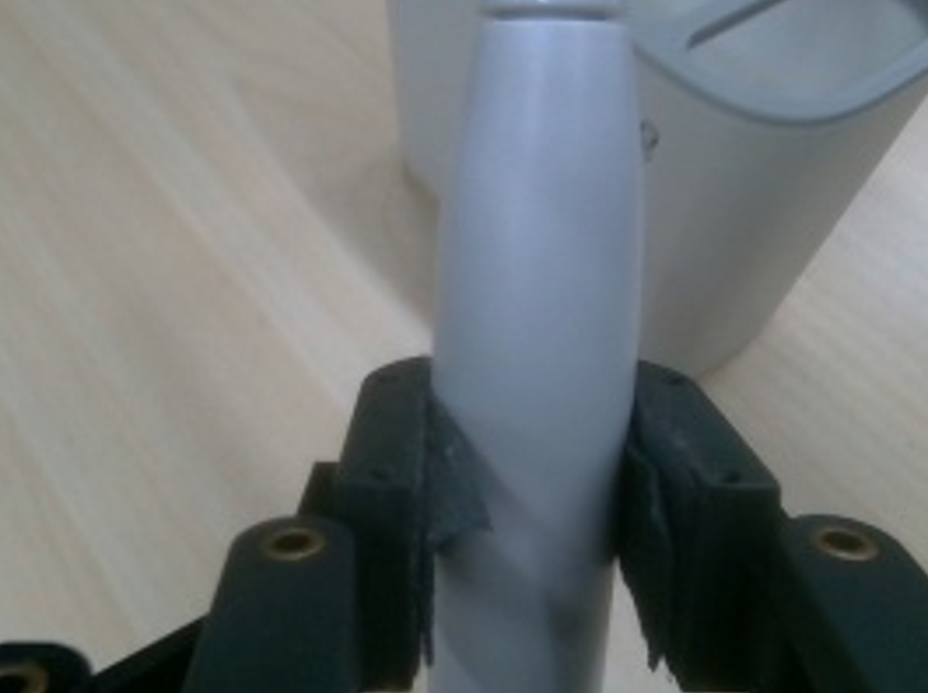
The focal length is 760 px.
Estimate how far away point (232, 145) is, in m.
0.291
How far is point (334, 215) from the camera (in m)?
0.274
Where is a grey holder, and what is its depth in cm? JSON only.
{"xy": [761, 173], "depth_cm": 15.3}
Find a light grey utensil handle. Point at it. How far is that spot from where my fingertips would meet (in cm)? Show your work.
Where the fingertips would meet: at (510, 411), depth ≈ 11.2 cm
Light grey utensil handle: at (537, 264), depth ≈ 8.2 cm
Forward = object depth − fingertip depth = 8.2 − 11.2 = -3.0 cm
Right of the fingertips ≈ 0.1 cm
Down from the fingertips ≈ -1.8 cm
Straight-line distance = √(forward² + right² + down²) = √((-3.0)² + 0.1² + (-1.8)²) = 3.5 cm
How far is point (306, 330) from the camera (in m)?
0.249
